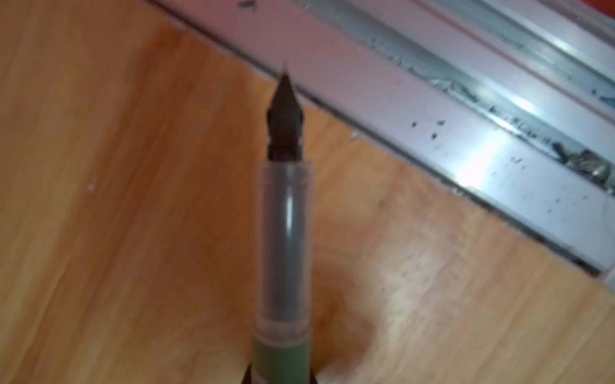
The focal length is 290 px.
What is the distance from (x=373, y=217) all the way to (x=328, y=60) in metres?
0.05

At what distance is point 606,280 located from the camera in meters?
0.12

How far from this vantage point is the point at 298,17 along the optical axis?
10.6 centimetres

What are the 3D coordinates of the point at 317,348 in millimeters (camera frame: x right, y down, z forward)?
(3, 49, 94)

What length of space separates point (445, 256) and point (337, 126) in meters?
0.05

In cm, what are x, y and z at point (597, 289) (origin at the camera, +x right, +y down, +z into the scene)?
(8.8, 2.8, 9.6)

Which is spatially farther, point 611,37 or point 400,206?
point 611,37

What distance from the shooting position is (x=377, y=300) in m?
0.09

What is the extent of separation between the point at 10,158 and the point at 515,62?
17.6 centimetres

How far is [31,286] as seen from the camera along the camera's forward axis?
9.1 centimetres

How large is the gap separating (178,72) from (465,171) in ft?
0.34

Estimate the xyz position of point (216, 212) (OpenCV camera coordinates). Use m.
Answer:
(-0.030, 0.006, 0.091)

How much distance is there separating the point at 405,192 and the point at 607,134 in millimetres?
78

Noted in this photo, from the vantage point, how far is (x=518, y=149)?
0.365 feet

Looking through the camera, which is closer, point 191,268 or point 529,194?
point 191,268

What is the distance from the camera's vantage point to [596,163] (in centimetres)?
11.8

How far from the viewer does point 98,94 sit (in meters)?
0.09

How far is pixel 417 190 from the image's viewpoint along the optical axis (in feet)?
0.30

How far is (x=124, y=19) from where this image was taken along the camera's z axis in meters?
0.09

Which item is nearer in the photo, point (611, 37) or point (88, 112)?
point (88, 112)

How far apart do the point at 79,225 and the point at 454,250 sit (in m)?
0.12
